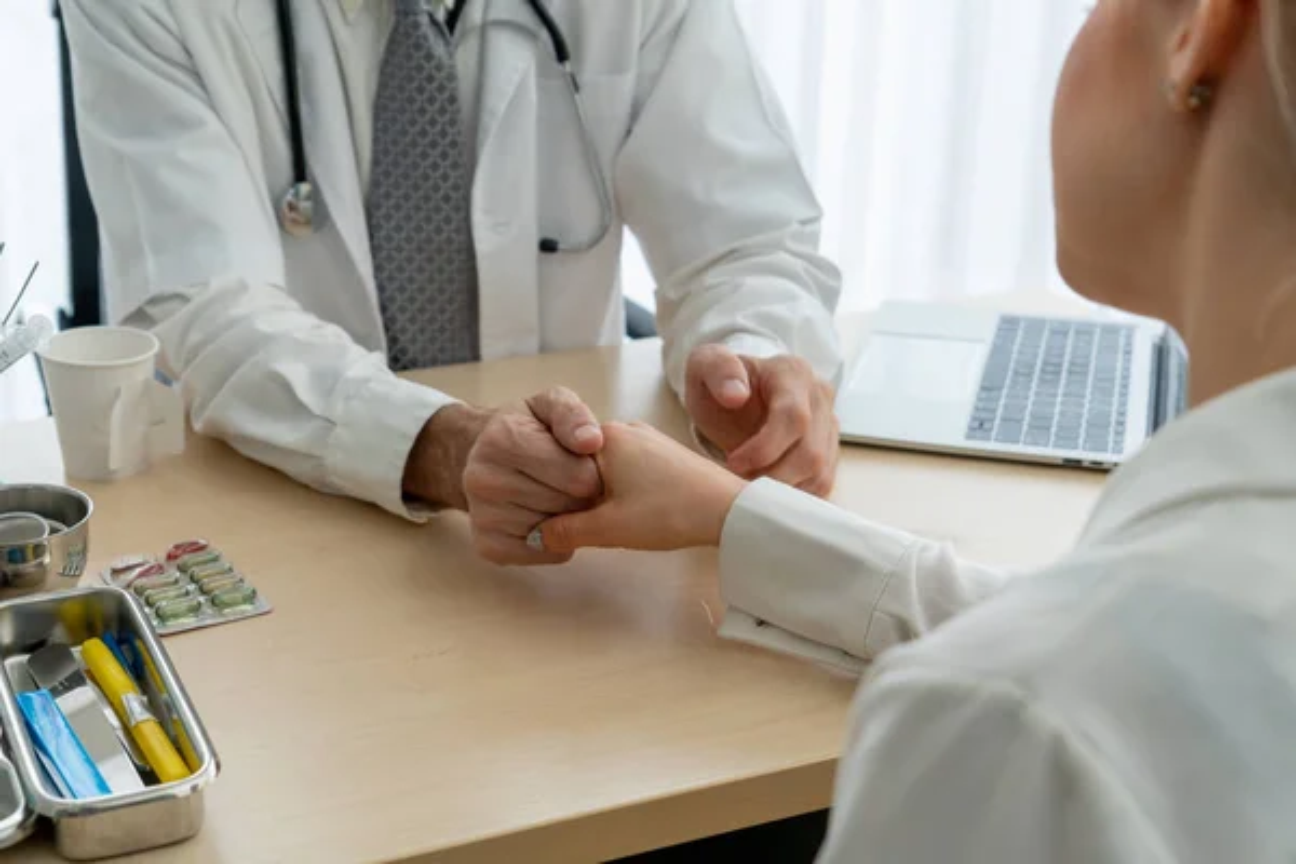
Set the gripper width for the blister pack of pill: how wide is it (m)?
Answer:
around 0.05 meters
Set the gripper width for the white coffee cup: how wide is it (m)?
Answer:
around 0.07 meters
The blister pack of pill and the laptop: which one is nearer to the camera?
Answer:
the blister pack of pill
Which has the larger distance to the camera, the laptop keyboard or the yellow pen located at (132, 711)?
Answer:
the laptop keyboard
